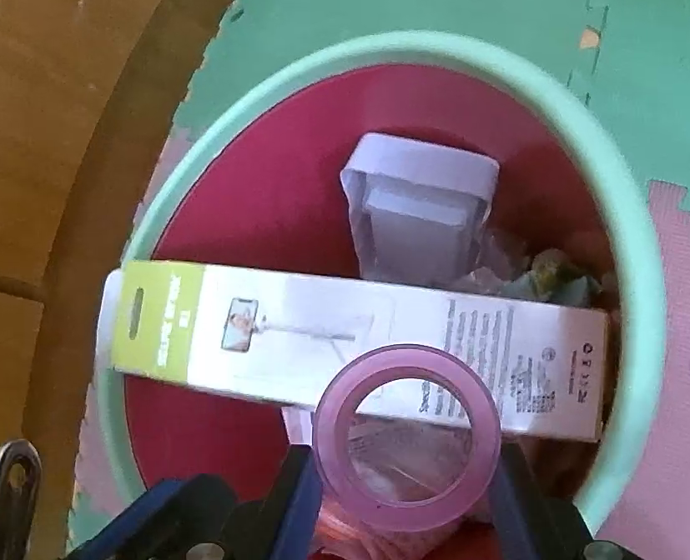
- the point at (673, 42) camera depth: 14.1 in
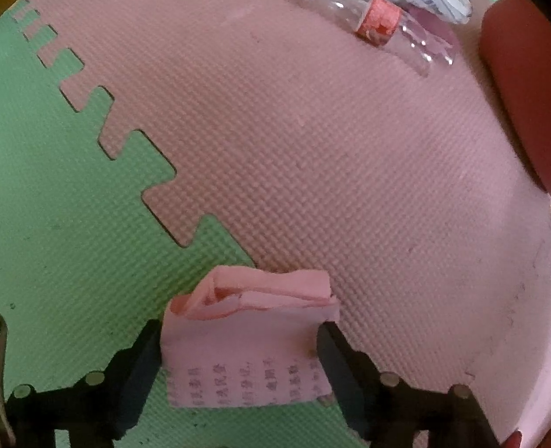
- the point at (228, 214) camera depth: 4.5 in
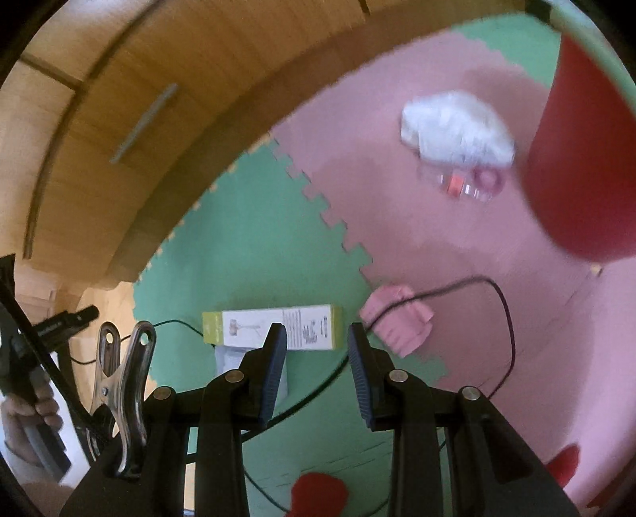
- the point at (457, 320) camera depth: 9.7 in
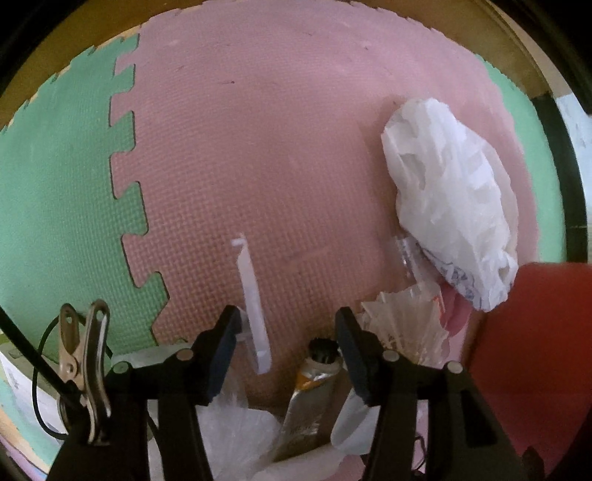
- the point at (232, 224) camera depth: 4.5 in
